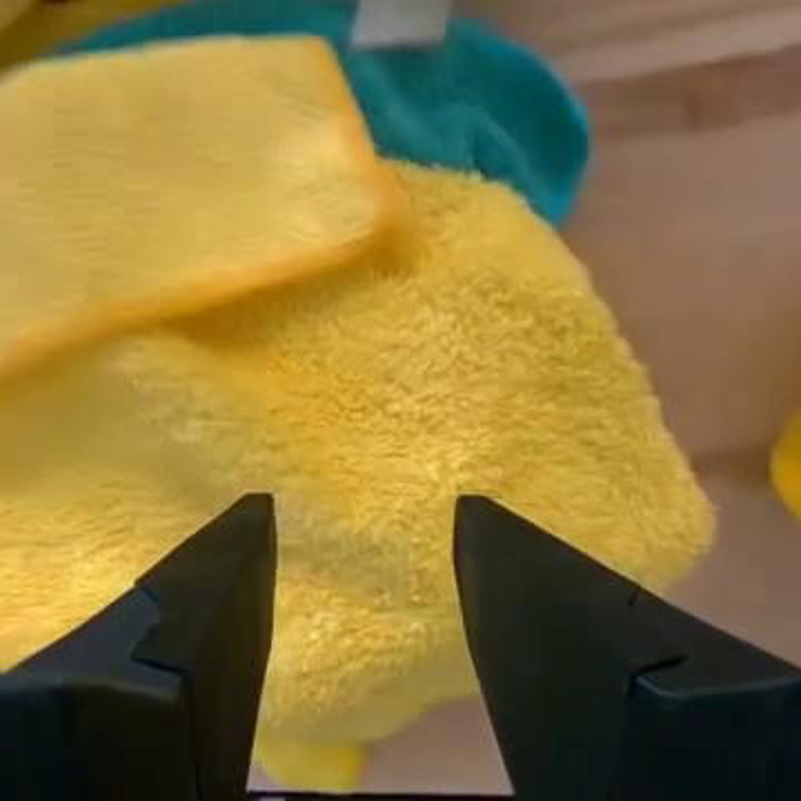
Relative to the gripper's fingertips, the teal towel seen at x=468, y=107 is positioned 2.6 centimeters to the right, 6.4 centimeters up and 8.0 centimeters forward.
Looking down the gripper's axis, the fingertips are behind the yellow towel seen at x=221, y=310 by 3.3 centimeters.
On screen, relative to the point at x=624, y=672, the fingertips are higher.
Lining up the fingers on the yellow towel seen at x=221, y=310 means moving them 2.6 centimeters to the left and 2.7 centimeters up.
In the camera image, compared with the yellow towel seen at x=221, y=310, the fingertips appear lower.
